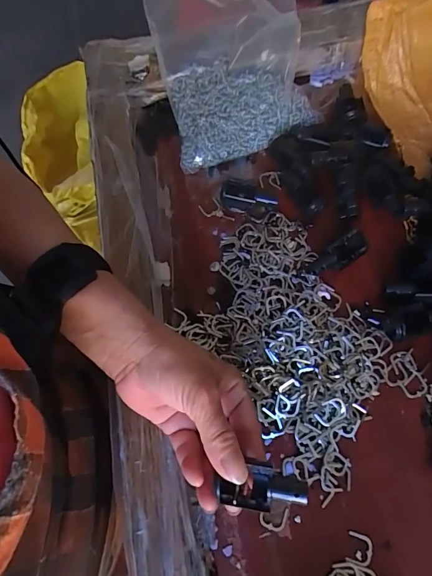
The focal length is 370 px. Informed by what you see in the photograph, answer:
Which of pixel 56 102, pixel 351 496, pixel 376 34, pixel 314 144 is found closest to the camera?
pixel 351 496

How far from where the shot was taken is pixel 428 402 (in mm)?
286

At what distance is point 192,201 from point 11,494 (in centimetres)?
28.2

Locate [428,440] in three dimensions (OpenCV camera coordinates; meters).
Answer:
(0.161, 0.116, 0.277)

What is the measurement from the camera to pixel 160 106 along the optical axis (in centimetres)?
41.3

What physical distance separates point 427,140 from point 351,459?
0.32 meters

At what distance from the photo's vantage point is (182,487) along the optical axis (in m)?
0.26

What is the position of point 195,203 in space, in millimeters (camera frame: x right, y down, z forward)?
(-20, -84, 365)

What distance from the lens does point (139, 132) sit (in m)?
0.40

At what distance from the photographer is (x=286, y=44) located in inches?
14.94

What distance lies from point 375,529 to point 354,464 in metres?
0.04

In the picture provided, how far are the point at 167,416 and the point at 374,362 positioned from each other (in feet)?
0.56

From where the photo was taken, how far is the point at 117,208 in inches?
13.37

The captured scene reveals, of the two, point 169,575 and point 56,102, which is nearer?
point 169,575

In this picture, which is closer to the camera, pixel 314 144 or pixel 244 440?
pixel 244 440

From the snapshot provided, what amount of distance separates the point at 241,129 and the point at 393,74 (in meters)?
0.18

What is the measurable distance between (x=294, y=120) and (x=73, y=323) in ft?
0.97

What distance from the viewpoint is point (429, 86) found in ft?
1.32

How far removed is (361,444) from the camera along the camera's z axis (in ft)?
0.91

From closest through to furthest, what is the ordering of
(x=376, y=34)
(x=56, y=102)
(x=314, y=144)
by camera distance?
(x=314, y=144), (x=376, y=34), (x=56, y=102)

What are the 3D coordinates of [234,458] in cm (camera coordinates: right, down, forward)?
(1.0, 9.7, 20.7)

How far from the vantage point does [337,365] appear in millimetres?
291

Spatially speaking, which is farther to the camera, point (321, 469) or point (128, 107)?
point (128, 107)
